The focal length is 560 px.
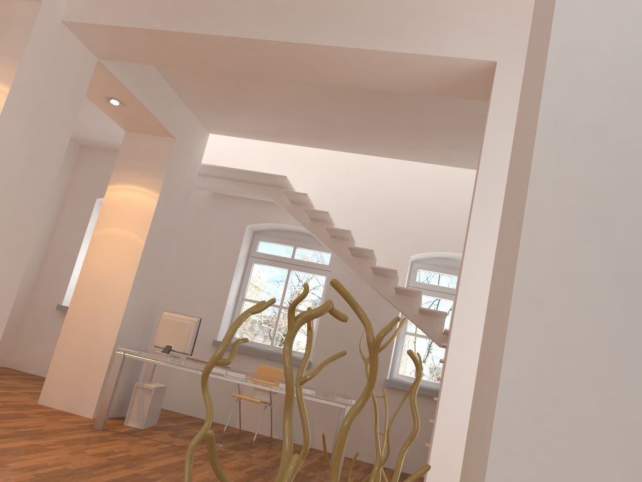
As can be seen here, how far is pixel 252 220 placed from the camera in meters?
7.74

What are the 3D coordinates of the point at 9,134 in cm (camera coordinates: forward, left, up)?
(386, 216, 74)

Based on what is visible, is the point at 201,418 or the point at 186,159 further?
the point at 201,418

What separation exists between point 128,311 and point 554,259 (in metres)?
5.56

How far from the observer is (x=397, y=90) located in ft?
13.2

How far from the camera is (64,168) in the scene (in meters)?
8.28

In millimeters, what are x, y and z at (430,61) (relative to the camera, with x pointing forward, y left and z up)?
(3580, -705, 1157)

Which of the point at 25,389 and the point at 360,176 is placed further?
the point at 360,176

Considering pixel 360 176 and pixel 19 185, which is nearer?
pixel 19 185

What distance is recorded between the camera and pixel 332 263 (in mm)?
7375

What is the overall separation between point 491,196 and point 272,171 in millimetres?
5018

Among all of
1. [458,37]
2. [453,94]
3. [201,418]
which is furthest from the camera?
[201,418]

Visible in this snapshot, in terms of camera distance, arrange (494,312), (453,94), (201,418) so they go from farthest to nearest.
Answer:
(201,418), (453,94), (494,312)

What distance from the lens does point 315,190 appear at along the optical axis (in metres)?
7.69

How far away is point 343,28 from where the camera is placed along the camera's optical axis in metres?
3.68

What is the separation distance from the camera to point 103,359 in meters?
5.55

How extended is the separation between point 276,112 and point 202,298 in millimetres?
3005

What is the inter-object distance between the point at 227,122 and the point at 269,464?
3.67 m

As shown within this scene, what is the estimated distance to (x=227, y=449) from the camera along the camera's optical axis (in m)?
5.43

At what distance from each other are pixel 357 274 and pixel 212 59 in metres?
3.81

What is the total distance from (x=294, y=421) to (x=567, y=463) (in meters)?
6.65

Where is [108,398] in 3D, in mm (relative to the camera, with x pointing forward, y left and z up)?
(5019, 1921, -1423)

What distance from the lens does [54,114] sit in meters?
4.24
